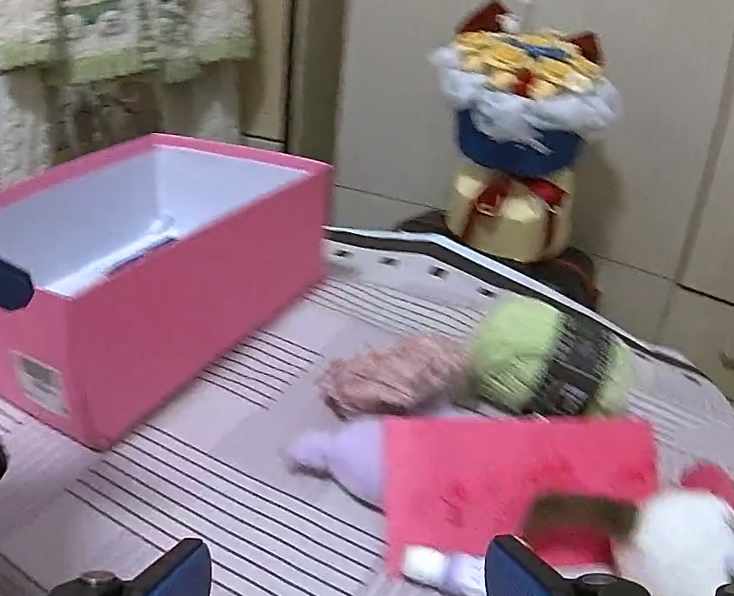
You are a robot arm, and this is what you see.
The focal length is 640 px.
<question>Please compute the straight-line distance between the red flat pouch seen at (512, 490) and the green yarn ball seen at (516, 351). Give it in centimeters.</question>
<answer>10.4 cm</answer>
<question>Give me the depth of pixel (122, 105). Give it in centimeters.</question>
<answer>157.7 cm</answer>
<question>how far the flower bouquet seen at (529, 107) from the open pink box seen at (146, 290)
Give it in centimeters.</question>
<answer>63.6 cm</answer>
<question>Which sits in front relative to the camera, the flower bouquet seen at (529, 107) or the open pink box seen at (146, 290)?</question>
<answer>the open pink box</answer>
<question>From the camera, how far is the lilac soft toy seen at (346, 455) (centimeters)?</question>
<answer>36.3 cm</answer>
<question>Looking at this photo, what's the depth of the red flat pouch seen at (512, 490) (centimeters)?</question>
<answer>34.9 cm</answer>
<question>How far would I have to move to get from pixel (608, 492) to the white plush doll seen at (695, 542) in a straight line (centimeters)?</question>
<answer>7.7 cm</answer>
